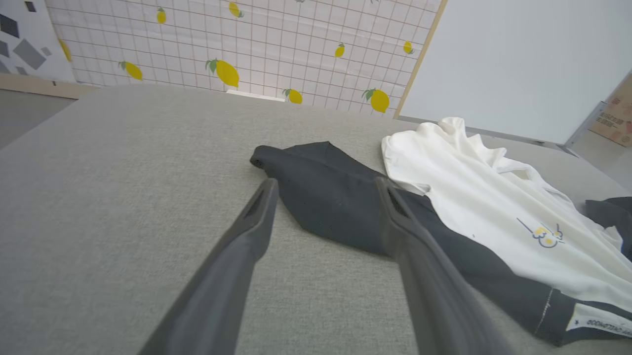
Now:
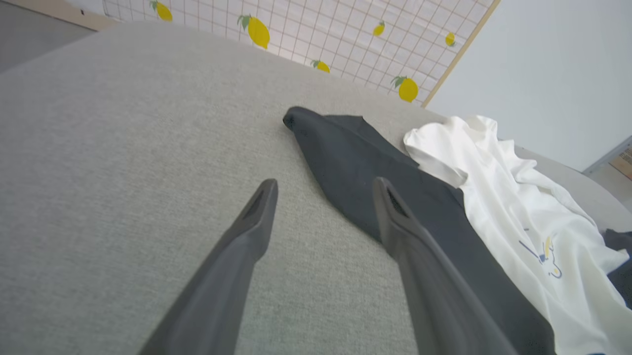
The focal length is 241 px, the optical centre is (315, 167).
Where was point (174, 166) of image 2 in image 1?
[149, 228]
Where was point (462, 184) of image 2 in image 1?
[427, 192]
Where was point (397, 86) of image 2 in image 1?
[368, 98]
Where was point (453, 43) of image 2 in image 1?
[411, 50]
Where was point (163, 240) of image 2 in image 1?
[145, 303]
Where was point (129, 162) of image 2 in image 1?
[105, 233]
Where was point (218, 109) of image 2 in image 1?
[187, 162]
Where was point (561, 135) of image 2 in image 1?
[535, 113]
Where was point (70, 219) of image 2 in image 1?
[55, 298]
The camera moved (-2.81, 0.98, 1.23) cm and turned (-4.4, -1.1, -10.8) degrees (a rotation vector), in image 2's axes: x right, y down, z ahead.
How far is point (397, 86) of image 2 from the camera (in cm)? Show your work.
Match in image 1: (368, 98)
Lens distortion: small
With the camera's turn undone = (368, 98) rotated by (4.4, 1.1, 10.8) degrees = (388, 89)
Shift in x = 388 - 397 = -9 px, too small to triangulate
Estimated depth: about 90.3 cm
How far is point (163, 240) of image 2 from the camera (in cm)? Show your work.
Match in image 1: (145, 303)
Lens distortion: too large to triangulate
Estimated depth: about 15.4 cm
